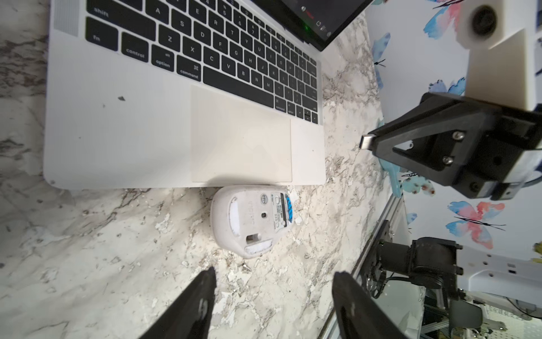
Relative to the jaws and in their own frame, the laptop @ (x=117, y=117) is 11.5cm to the left, 5.9cm up and 8.0cm forward.
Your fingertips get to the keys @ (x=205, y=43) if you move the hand 6.8cm to the left, 11.0cm up and 16.2cm forward.
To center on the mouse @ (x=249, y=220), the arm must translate left.
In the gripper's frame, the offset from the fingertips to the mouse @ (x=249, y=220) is 2.3cm to the left, 3.3cm down and 8.2cm forward.
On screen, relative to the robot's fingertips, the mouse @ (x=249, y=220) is higher.
